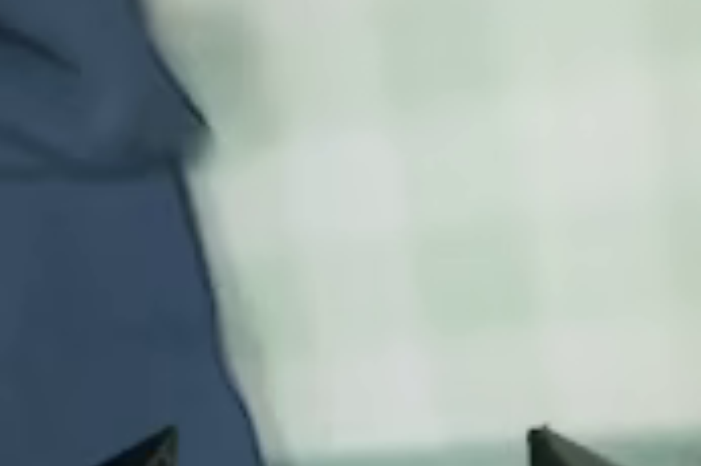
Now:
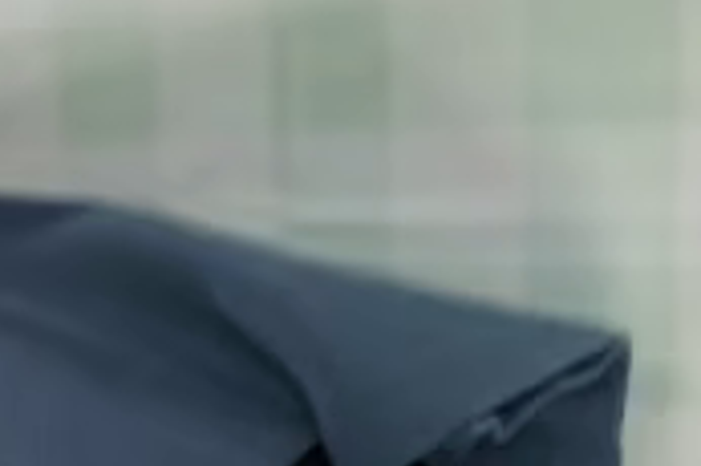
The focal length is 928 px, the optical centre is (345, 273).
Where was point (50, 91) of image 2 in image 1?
out of view
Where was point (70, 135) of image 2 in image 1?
out of view
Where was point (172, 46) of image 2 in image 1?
out of view
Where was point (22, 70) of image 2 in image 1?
out of view
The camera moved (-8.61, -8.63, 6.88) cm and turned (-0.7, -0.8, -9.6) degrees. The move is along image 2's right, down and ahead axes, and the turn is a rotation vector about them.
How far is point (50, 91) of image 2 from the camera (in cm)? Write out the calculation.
Match in image 1: out of view, so can't triangulate
Estimated depth ≈ 31.8 cm
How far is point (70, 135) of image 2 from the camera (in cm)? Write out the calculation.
Match in image 1: out of view, so can't triangulate
Estimated depth ≈ 31.8 cm
